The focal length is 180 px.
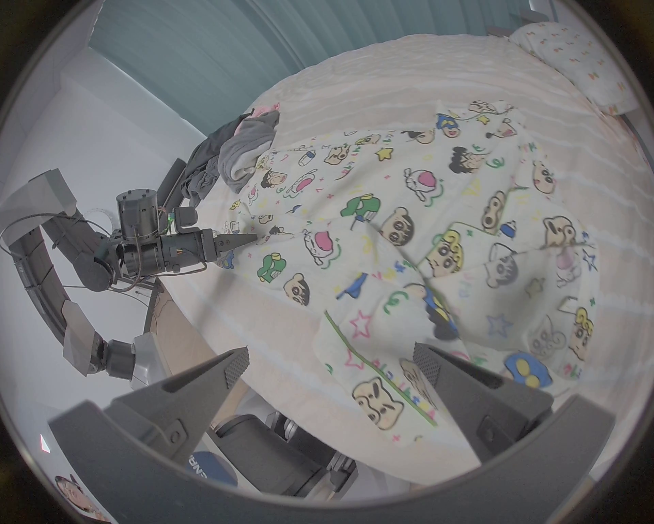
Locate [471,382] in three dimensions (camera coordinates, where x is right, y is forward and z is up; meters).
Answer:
(0.052, 0.045, -0.043)

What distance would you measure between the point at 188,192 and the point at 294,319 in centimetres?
75.4

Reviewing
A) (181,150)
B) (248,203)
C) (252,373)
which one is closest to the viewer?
(252,373)

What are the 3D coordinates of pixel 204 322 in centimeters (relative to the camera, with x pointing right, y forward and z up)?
(-25.5, 31.1, -12.5)

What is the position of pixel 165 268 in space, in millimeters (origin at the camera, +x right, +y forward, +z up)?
(-240, 206, -10)

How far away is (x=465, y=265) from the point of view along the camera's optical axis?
0.138 metres

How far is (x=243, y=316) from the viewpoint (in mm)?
254

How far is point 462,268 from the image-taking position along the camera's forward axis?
139 millimetres

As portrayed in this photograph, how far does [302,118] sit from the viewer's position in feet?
1.351

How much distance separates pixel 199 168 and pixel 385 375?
2.894ft

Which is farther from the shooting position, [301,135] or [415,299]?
[301,135]

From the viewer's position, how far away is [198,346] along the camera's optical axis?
1061 millimetres

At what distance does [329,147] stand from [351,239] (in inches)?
7.81

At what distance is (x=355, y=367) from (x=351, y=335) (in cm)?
3.2

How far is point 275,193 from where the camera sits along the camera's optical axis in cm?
31.4

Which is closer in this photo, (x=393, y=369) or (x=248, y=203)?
(x=393, y=369)

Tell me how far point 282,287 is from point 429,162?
24.4cm

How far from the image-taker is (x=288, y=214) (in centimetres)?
25.7

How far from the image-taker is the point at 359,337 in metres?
0.150

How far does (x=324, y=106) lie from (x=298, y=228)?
0.406 m

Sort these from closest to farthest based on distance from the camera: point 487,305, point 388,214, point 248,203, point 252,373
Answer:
point 487,305 → point 388,214 → point 252,373 → point 248,203

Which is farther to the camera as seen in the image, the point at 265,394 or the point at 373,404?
the point at 265,394

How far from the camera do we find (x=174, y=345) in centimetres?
124.5
